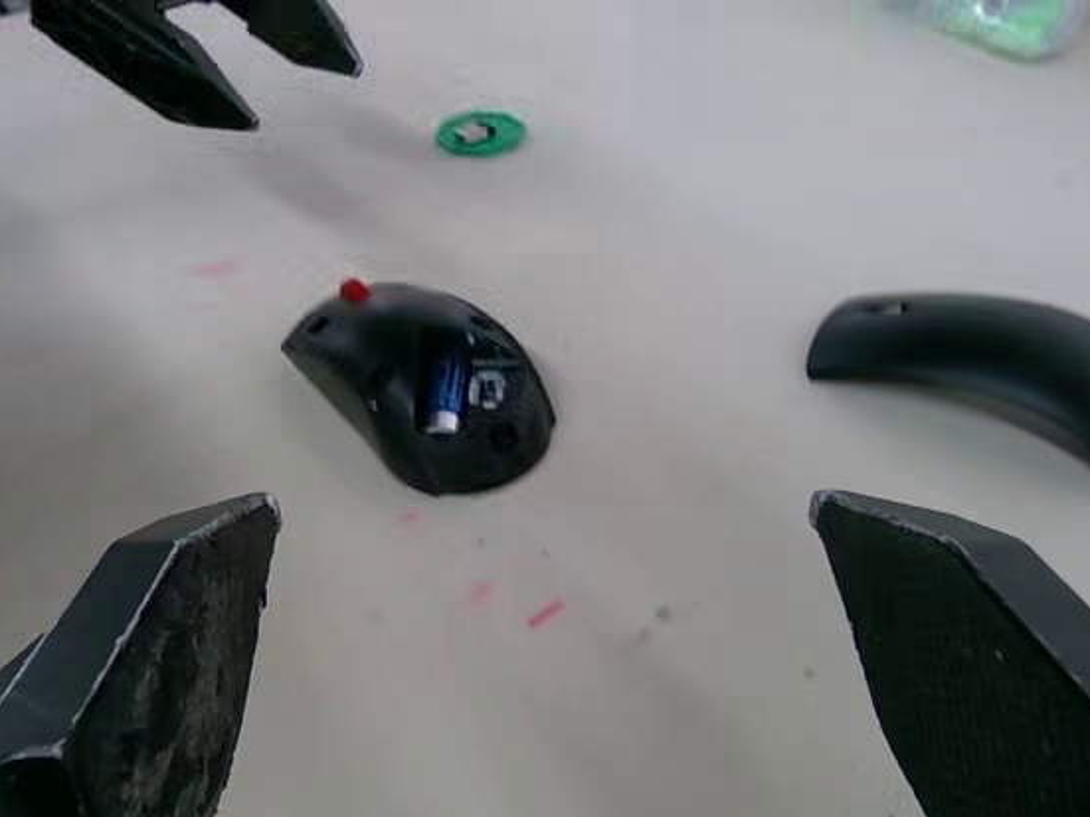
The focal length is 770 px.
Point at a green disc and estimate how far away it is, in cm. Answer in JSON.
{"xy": [473, 133], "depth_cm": 40.8}
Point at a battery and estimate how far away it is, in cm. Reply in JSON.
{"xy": [446, 400], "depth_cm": 24.1}
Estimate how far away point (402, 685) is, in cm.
19.8
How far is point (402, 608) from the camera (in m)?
0.215
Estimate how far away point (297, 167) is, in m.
0.402
